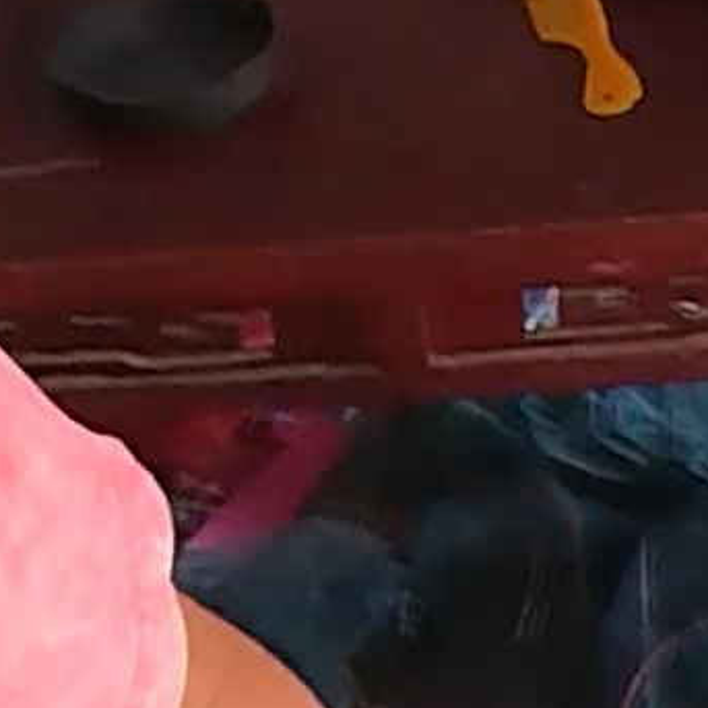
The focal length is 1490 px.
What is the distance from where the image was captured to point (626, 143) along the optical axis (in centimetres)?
105.2

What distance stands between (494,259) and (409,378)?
0.397 feet

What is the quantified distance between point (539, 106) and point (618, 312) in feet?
0.891

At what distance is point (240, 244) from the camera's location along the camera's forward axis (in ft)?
2.675

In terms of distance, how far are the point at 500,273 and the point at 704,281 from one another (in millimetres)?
126

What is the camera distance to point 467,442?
1454mm

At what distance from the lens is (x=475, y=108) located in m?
1.112

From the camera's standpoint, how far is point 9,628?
262 mm

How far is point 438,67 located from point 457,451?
0.458 metres

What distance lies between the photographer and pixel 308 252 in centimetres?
81.0

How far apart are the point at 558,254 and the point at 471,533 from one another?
64.9 centimetres

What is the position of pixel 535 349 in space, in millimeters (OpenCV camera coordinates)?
(106, -2, 866)

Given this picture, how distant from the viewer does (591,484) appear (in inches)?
55.25

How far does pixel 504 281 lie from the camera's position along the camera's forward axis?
81.6 cm

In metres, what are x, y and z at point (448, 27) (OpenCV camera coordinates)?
(0.071, -0.248, 1.117)

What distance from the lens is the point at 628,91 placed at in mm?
839

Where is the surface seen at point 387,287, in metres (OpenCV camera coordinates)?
(0.018, -0.036, 0.819)
